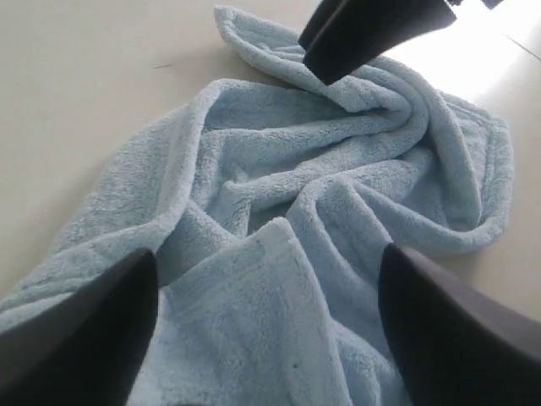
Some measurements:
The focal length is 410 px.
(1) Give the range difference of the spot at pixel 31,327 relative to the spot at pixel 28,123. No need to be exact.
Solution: -7 inches
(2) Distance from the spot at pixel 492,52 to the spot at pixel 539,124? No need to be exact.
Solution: 4 inches
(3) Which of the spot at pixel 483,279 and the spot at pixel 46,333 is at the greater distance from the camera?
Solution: the spot at pixel 483,279
